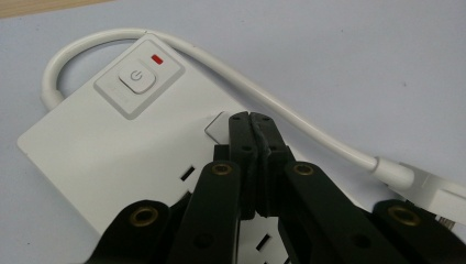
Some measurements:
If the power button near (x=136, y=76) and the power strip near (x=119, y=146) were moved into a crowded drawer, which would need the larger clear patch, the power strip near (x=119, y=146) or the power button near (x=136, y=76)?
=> the power strip
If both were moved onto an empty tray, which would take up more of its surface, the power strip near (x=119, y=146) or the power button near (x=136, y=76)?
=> the power strip
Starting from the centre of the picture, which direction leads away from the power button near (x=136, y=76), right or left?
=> right
